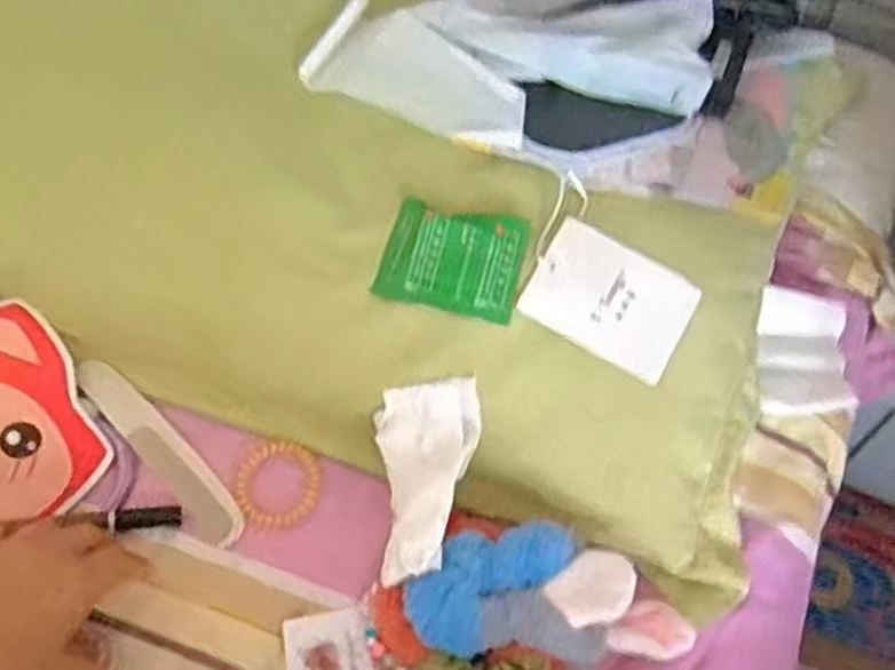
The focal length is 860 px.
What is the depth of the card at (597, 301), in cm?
50.4
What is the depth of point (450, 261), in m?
0.508
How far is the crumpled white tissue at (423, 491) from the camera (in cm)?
48.7
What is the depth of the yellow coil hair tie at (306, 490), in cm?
53.6
